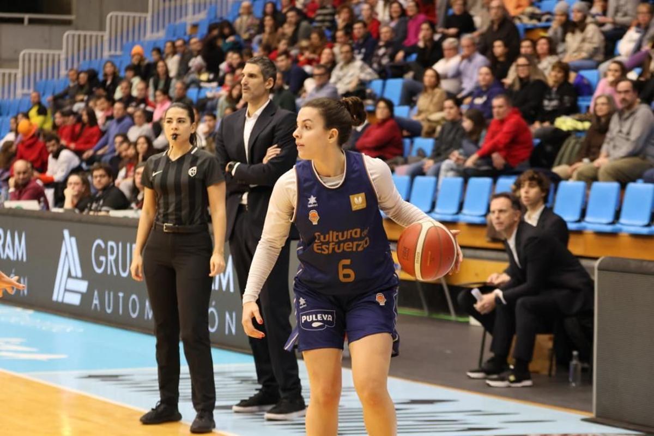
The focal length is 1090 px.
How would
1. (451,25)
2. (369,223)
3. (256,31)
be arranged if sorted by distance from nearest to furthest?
1. (369,223)
2. (451,25)
3. (256,31)

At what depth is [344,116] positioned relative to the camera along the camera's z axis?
4.59 m

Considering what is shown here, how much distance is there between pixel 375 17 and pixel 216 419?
1051 cm

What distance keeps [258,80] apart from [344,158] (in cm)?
197

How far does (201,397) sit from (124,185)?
8260mm

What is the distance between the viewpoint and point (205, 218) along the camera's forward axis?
247 inches

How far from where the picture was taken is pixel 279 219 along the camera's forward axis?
4.62 metres

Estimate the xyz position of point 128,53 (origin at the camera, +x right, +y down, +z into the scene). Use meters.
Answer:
(-4.19, -3.47, 22.91)

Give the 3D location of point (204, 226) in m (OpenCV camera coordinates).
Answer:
(-0.70, 0.05, 6.24)

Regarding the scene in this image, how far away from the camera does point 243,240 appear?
6664 millimetres

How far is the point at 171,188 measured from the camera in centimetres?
621

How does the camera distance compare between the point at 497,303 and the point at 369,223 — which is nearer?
the point at 369,223

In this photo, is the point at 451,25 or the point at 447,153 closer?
the point at 447,153

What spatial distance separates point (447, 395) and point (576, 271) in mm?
1408

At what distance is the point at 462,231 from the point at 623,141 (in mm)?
1974

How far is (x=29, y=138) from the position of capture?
18141 millimetres

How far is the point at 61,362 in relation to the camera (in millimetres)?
8508

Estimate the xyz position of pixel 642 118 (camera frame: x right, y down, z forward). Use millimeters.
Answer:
(2935, -926, 10109)

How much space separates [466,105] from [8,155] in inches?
327

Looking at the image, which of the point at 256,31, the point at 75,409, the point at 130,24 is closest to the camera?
the point at 75,409

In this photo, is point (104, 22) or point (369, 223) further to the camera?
point (104, 22)

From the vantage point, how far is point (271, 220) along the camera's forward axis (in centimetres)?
464

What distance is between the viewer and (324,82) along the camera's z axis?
1424 cm
